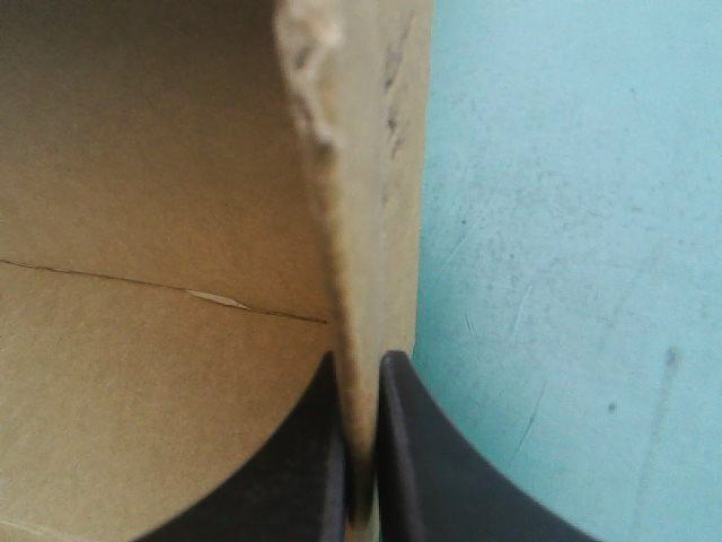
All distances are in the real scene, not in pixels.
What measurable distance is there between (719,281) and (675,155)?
6.8cm

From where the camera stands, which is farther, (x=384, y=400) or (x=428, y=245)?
(x=428, y=245)

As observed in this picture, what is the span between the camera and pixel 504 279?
29.2 cm

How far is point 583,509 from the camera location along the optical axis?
25.9cm

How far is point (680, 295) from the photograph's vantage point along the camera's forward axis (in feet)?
0.904

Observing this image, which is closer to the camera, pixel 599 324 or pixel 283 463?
pixel 283 463

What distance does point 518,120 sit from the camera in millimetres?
314

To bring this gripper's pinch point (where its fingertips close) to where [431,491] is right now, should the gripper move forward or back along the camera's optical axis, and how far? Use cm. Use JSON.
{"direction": "back", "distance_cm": 5.2}

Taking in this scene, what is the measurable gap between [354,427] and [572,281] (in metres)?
0.222

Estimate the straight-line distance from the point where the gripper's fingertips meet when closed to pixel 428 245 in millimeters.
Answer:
188

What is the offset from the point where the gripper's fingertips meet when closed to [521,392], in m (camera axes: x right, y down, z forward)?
(0.079, 0.041, 0.154)

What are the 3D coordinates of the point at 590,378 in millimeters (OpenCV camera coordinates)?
(112, 65, 273)

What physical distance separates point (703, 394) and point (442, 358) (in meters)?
0.121

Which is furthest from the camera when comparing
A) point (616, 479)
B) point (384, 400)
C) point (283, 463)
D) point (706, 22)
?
point (706, 22)

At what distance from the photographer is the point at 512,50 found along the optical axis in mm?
326

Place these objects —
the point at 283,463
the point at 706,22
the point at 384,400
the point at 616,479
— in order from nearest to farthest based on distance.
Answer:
the point at 283,463 → the point at 384,400 → the point at 616,479 → the point at 706,22

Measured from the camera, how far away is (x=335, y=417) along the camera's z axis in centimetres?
9.0

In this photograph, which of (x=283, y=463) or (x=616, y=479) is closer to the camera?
(x=283, y=463)

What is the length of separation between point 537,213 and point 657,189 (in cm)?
6.1

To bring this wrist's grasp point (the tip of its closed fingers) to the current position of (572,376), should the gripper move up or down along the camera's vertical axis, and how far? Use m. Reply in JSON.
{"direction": "down", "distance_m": 0.032}

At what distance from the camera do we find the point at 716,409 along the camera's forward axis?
26.0 cm

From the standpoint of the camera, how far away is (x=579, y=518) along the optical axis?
25.8cm

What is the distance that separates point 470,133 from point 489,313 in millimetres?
102

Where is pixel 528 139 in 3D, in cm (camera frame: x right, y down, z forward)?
(9.4, -5.8, 31.0)

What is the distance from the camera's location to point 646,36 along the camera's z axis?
1.029ft

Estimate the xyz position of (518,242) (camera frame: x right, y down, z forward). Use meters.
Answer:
(0.084, -0.001, 0.296)

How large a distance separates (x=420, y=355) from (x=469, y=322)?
0.031m
